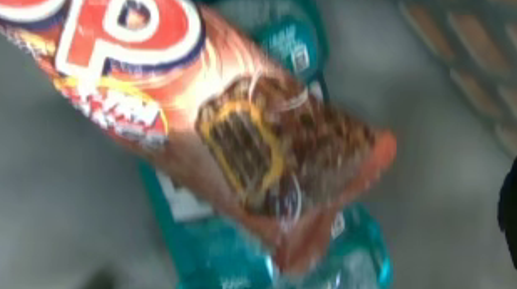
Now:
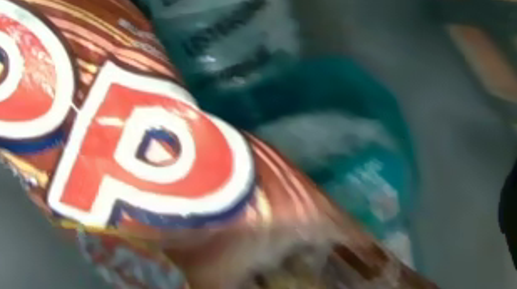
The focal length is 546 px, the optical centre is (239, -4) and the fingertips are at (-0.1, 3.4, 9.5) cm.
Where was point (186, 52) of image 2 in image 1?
out of view
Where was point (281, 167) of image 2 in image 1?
[221, 26]
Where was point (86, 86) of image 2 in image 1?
out of view
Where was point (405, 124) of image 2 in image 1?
[313, 2]
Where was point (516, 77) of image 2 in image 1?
out of view
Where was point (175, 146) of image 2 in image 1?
[145, 14]
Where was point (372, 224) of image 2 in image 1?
[292, 71]
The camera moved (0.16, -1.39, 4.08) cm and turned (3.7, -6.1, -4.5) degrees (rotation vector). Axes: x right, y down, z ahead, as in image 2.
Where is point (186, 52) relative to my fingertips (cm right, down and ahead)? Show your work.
In image 1: out of view, so can't triangulate
Depth by eye ~ 10.6 cm
Right of the camera = (x - centre x) * depth / focal length = (186 - 239) * 10.6 / 546 = -1.0 cm
Down from the camera = (y - centre y) * depth / focal length = (52 - (-4)) * 10.6 / 546 = 1.1 cm
Offset = (right, down, depth) - fingertips = (-1.0, 1.1, 10.6) - (-0.1, 3.4, 9.5) = (-0.9, -2.3, 1.1) cm
If I closed now, would that point be between the fingertips? no
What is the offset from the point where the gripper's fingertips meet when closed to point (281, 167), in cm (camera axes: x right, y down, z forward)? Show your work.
In image 1: (221, 26)
Lens distortion: small
With the camera's turn undone = (221, 26) rotated by (-3.7, 6.1, 4.5) degrees = (276, 62)
Parallax in y = 62 - 167 = -105 px
Pixels from centre = 62 - (-4) = 66 px
Depth = (focal length * move down - pixels from centre * move ahead) / parallax = (546 * (-1.39) - 66 * 4.08) / (-105) = (-758.94 - 269.28) / (-105) = -1028.22 / (-105) = 9.8 cm
Right of the camera = (x - centre x) * depth / focal length = (281 - 239) * 9.8 / 546 = 0.8 cm
Down from the camera = (y - centre y) * depth / focal length = (167 - (-4)) * 9.8 / 546 = 3.1 cm
Offset = (right, down, depth) - fingertips = (0.8, 3.1, 9.8) - (-0.1, 3.4, 9.5) = (0.9, -0.3, 0.3) cm
If I closed now, would that point be between the fingertips? yes
